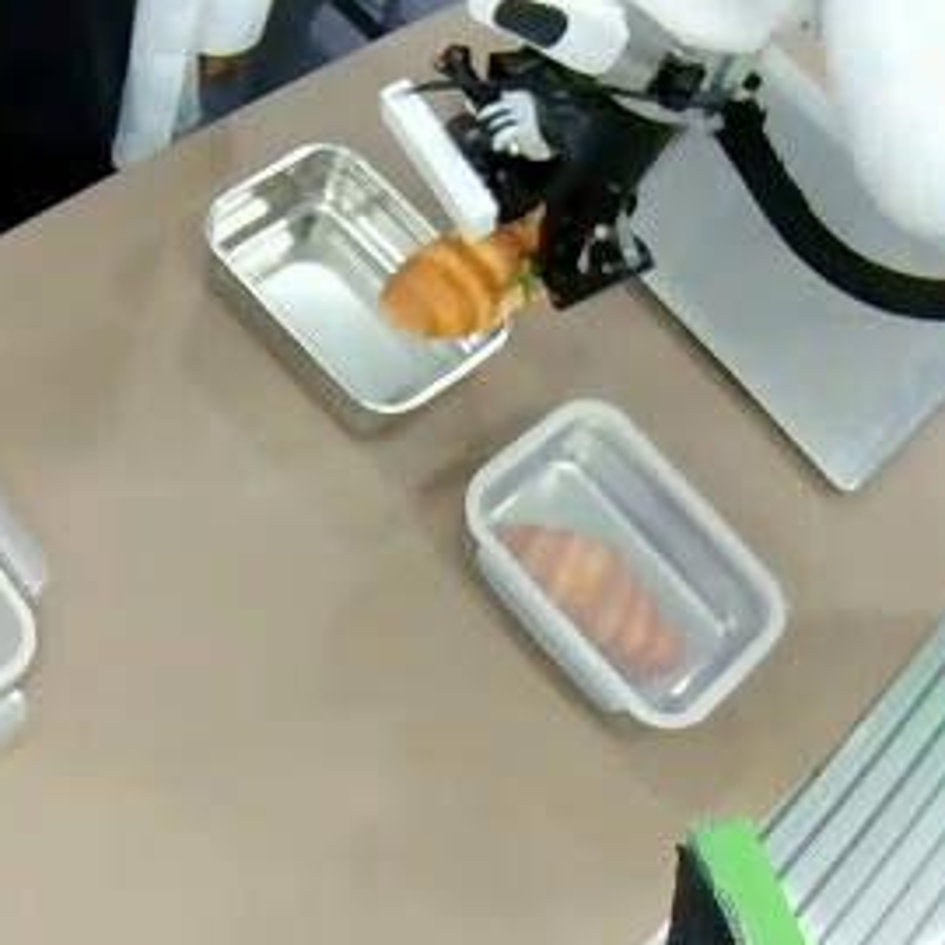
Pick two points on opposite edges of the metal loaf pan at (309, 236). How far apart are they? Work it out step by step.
Actual span: about 18.4 cm
Edges: (258, 175), (443, 390)
Span in pixels = sqrt((443 - 258)^2 + (390 - 175)^2) = 284 px
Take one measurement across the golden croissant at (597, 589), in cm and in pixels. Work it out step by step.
Actual span: about 12.2 cm
Edges: (538, 526), (674, 671)
Span in pixels = sqrt((674 - 538)^2 + (671 - 526)^2) = 199 px
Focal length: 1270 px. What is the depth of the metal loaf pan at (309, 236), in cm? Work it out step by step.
Depth = focal length * actual span / span in pixels = 1270 * 18.4 / 284 = 82.3 cm
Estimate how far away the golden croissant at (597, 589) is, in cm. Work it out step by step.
Depth = focal length * actual span / span in pixels = 1270 * 12.2 / 199 = 77.9 cm
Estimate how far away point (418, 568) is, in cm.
76.3
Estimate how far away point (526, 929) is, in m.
0.686
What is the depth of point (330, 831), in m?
0.689
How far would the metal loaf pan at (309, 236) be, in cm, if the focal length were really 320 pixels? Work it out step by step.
Depth = focal length * actual span / span in pixels = 320 * 18.4 / 284 = 20.7 cm
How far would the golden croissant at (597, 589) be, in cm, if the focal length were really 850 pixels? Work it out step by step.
Depth = focal length * actual span / span in pixels = 850 * 12.2 / 199 = 52.1 cm
